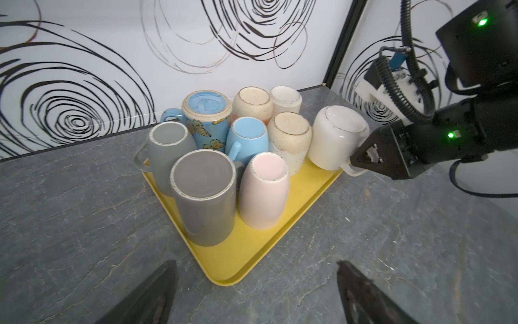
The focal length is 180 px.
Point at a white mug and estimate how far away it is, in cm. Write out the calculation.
Pixel: (336, 140)
Edge pixels: (335, 170), (346, 107)
Apparent size = √((346 − 335)² + (170 − 107)²) = 64 px
Real size ≈ 11.3 cm
Depth = focal length × real size ÷ apparent size = 180 × 11.3 ÷ 64 = 31.8 cm
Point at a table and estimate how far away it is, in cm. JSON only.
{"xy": [70, 224], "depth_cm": 27.2}
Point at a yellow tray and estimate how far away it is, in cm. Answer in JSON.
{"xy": [224, 271], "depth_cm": 25.4}
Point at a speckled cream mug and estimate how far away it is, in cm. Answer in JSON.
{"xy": [290, 131], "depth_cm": 31.6}
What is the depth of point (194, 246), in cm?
27.0
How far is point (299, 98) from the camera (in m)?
0.419
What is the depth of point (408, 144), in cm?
22.0
